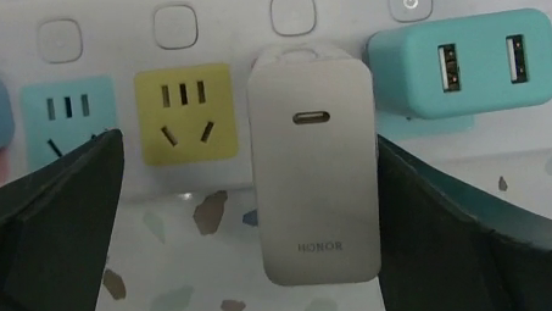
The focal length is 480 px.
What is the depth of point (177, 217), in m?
0.202
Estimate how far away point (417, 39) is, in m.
0.129
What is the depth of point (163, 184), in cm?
17.4
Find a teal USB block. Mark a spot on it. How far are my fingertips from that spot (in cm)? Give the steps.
Where the fingertips would meet: pixel (237, 143), depth ≈ 14.9 cm
Teal USB block: pixel (472, 65), depth ≈ 12.7 cm
Forward = object depth - fingertip depth = 12.7 - 14.9 = -2.2 cm
Right of the fingertips ≈ 6.3 cm
Down from the fingertips ≈ -2.3 cm
Straight-line distance = sqrt(forward^2 + right^2 + down^2) = sqrt((-2.2)^2 + 6.3^2 + (-2.3)^2) = 7.1 cm
